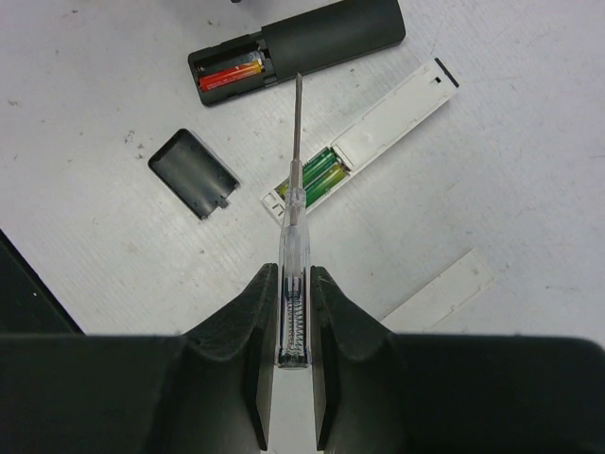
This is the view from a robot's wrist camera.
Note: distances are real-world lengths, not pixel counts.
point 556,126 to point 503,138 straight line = 39 millimetres
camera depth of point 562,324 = 269 millimetres
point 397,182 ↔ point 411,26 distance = 112 millimetres
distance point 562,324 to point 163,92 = 336 millimetres
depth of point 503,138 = 265 millimetres
